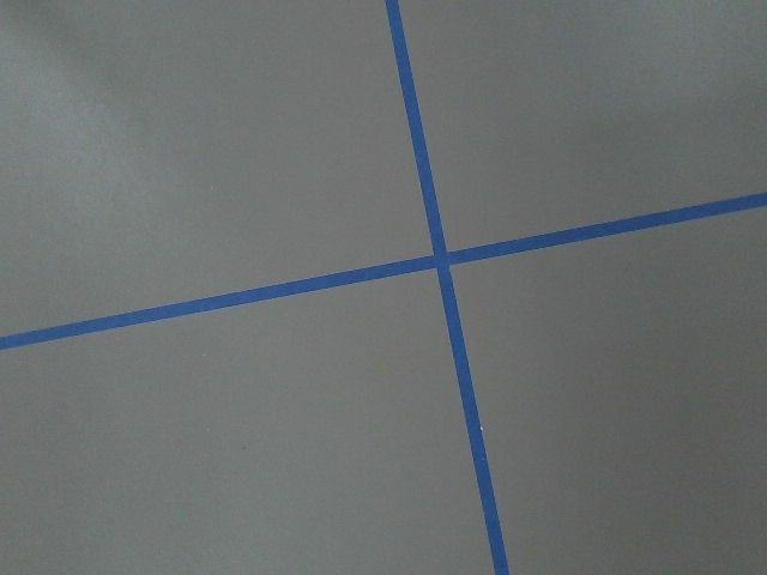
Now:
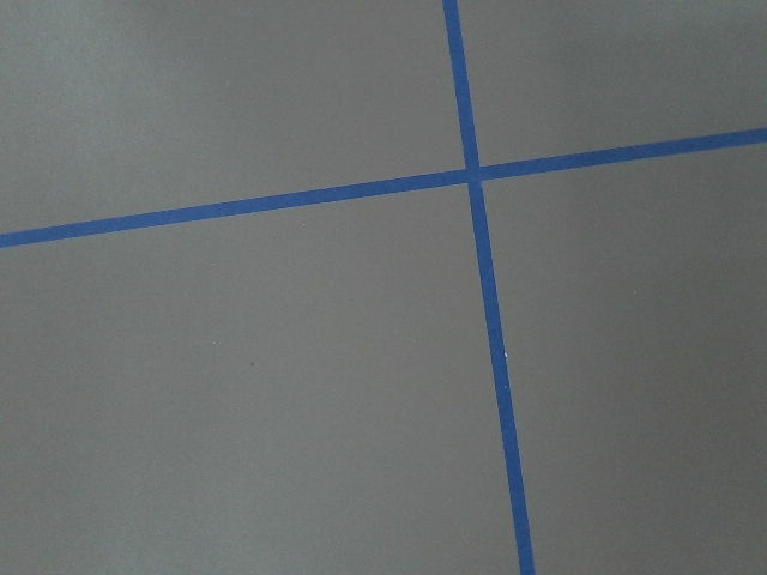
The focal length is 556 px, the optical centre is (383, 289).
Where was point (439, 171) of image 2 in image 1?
[409, 259]
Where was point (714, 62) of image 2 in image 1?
[657, 146]
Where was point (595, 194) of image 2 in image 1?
[555, 273]
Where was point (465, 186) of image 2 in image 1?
[434, 271]
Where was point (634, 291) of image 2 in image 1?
[598, 362]
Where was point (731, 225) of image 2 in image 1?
[684, 296]
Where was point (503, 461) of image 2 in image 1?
[486, 531]
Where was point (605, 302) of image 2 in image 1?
[572, 373]
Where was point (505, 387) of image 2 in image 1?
[482, 459]
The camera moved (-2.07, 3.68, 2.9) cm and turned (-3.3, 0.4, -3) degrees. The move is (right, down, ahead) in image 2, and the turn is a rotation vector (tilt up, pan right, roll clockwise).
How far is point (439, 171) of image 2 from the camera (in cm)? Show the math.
Match in image 1: (409, 259)
Lens distortion: small
With the camera's turn undone = (409, 259) rotated by (3.3, -0.4, 3) degrees = (408, 228)
Parallax in y = 228 - 171 = 57 px
Pixels from centre = 228 - 289 = -61 px
Depth = (focal length * move down - pixels from centre * move ahead) / parallax = (556 * 3.68 - (-61) * 2.9) / 57 = (2046.08 - (-176.9)) / 57 = 2222.98 / 57 = 39.0 cm
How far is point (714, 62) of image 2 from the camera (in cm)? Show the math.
Match in image 1: (657, 146)
Lens distortion: small
With the camera's turn undone = (657, 146) rotated by (3.3, -0.4, 3) degrees = (665, 127)
Parallax in y = 127 - 62 = 65 px
Pixels from centre = 127 - 289 = -162 px
Depth = (focal length * move down - pixels from centre * move ahead) / parallax = (556 * 3.68 - (-162) * 2.9) / 65 = (2046.08 - (-469.8)) / 65 = 2515.88 / 65 = 38.7 cm
